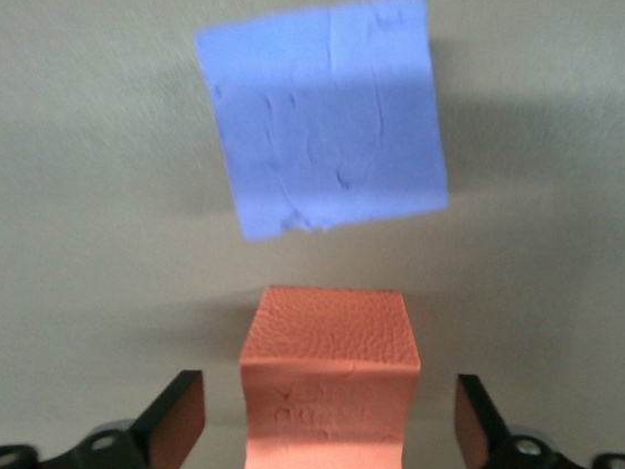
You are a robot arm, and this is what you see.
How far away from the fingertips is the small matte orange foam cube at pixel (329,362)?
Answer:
3.2 cm.
